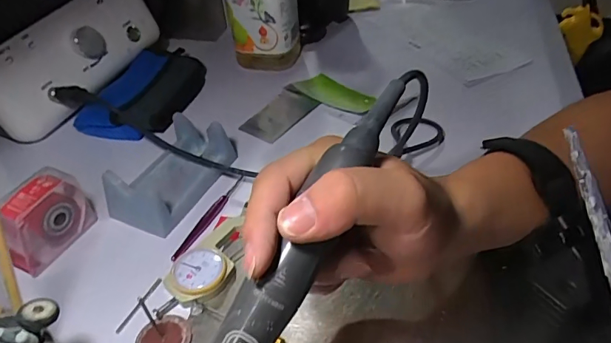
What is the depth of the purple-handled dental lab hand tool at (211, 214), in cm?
35.5
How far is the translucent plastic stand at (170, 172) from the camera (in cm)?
37.9
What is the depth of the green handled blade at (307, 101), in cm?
46.3
